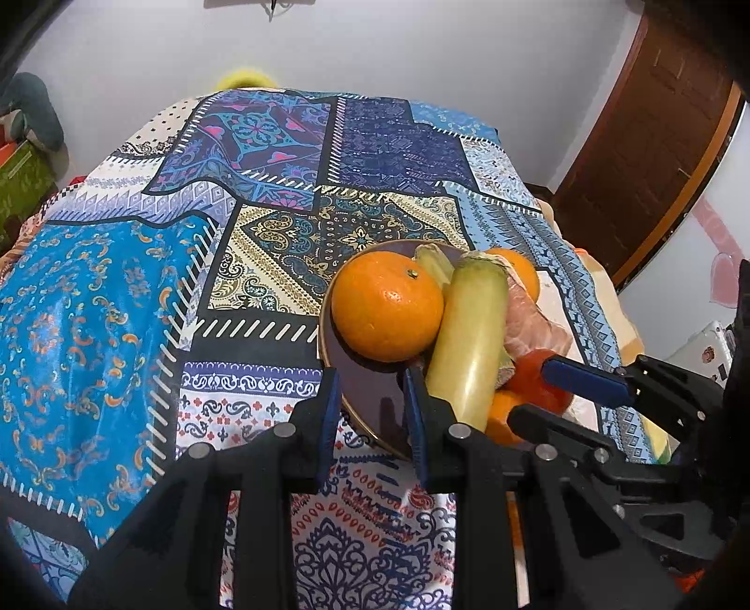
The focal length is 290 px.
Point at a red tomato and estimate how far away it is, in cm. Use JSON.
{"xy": [527, 382], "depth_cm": 15.3}
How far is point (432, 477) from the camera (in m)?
0.065
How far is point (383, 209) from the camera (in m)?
0.295
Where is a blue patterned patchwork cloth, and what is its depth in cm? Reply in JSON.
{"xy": [160, 308], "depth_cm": 14.7}
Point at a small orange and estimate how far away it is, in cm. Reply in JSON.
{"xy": [524, 268], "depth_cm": 20.7}
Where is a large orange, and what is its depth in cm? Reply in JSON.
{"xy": [386, 303], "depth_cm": 14.6}
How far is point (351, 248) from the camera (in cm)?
24.6
